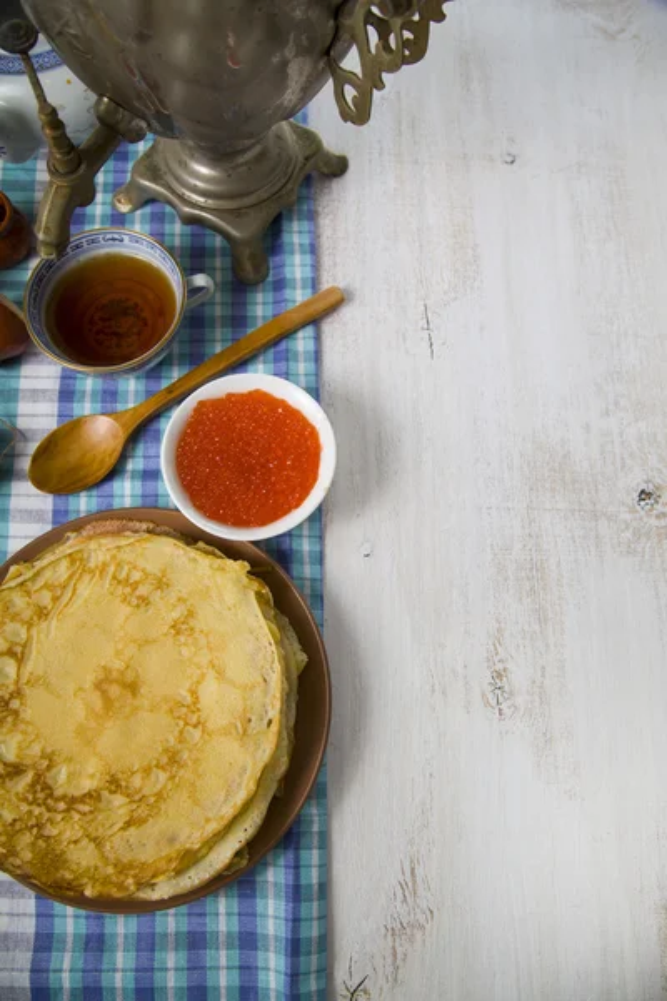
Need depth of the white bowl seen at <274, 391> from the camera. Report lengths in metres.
It's 0.792 metres away.
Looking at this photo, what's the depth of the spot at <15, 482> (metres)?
Approximately 0.805 metres.
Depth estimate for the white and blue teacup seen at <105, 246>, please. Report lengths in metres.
Maybe 0.804 metres.
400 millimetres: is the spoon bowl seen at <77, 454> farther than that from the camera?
yes
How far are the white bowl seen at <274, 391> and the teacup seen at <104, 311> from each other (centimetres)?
Best guess: 11.9 centimetres.
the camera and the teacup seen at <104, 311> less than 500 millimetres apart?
no
